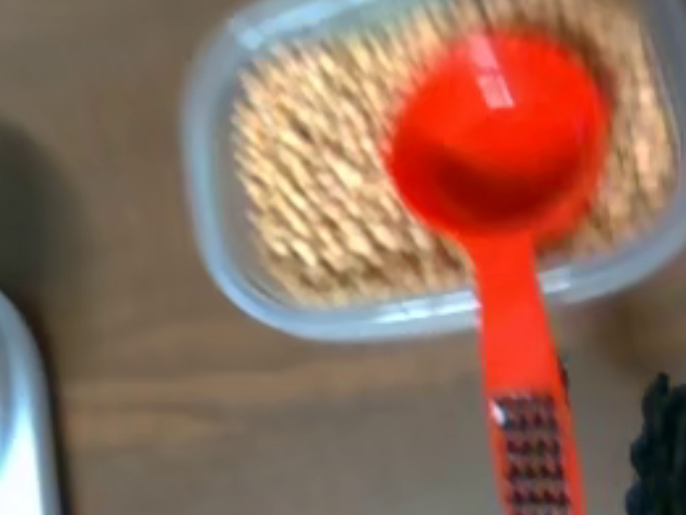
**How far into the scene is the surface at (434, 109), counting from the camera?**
Maybe 11.2 inches.

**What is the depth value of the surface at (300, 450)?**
It's roughly 14.0 inches from the lens.

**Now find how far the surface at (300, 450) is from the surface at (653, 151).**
~7.0 inches

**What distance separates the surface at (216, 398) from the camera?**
That's 14.6 inches.

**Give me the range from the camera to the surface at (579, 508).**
That's 9.4 inches.

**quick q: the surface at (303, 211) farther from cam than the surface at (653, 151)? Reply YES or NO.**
YES

